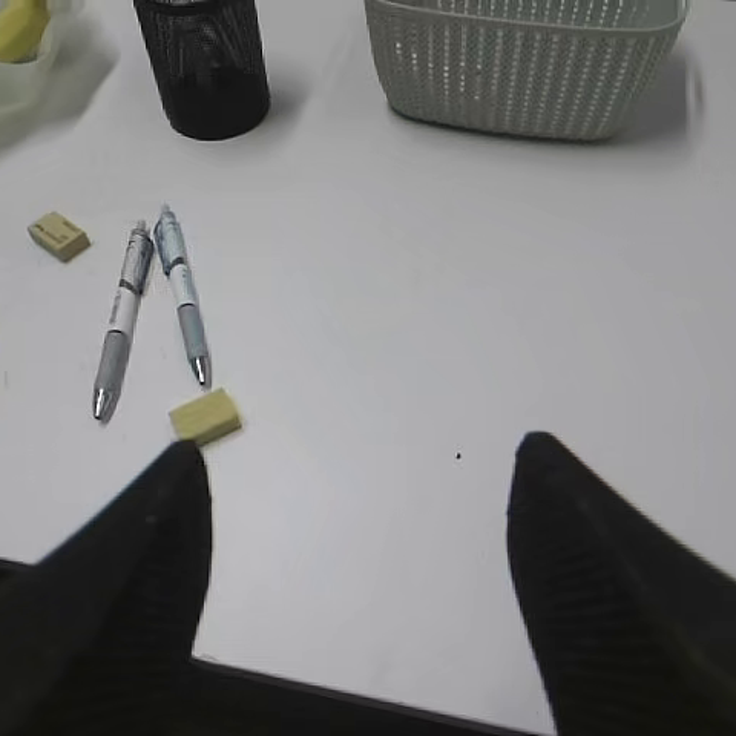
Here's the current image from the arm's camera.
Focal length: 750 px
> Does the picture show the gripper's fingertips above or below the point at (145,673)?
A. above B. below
A
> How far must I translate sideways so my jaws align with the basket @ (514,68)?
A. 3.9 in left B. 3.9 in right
B
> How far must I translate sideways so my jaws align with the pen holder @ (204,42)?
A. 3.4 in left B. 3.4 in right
A
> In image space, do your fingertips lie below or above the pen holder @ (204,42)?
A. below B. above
A
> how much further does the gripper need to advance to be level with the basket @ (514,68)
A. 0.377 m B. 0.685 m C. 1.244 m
A
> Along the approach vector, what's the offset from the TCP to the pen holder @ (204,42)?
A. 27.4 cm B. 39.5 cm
B
